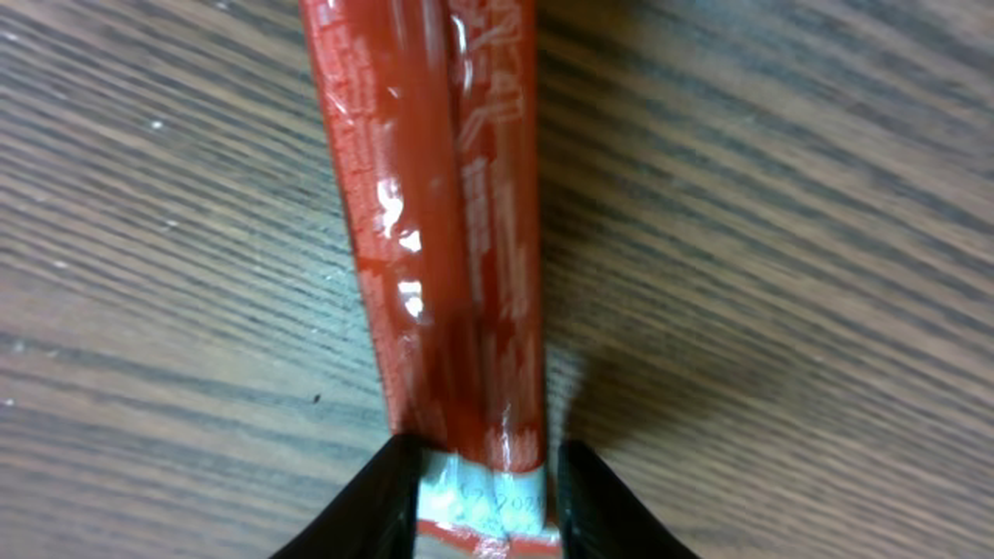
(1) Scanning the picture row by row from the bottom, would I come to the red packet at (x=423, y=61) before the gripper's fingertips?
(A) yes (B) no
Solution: B
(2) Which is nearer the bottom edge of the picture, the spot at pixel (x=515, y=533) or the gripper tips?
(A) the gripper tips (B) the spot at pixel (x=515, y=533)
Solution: B
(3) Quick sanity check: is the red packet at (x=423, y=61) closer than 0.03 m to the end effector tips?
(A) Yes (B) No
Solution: B
